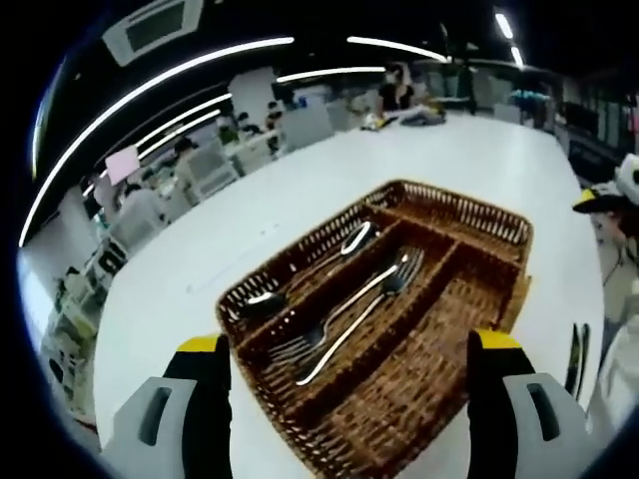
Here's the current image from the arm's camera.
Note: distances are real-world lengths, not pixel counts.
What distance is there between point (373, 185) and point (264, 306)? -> 0.317 m
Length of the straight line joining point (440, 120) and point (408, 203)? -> 0.607 m
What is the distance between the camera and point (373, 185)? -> 0.423 m
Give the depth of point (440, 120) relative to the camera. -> 0.665 m
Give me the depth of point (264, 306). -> 0.241 m
